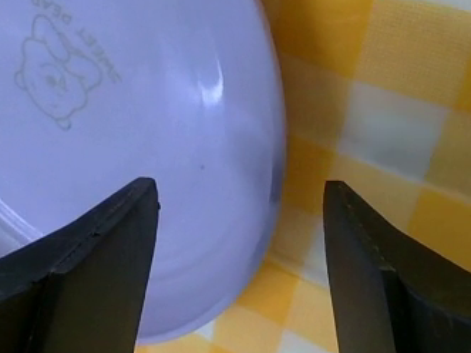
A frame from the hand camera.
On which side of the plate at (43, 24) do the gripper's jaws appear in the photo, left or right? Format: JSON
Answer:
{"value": "right"}
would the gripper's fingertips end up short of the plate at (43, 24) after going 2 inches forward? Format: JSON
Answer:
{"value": true}
